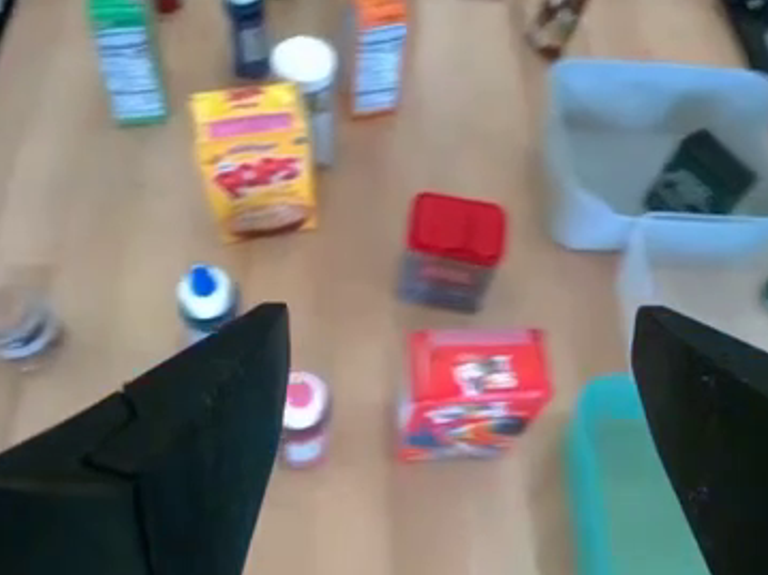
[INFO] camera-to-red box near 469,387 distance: 14.1 inches
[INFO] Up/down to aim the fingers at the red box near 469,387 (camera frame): down
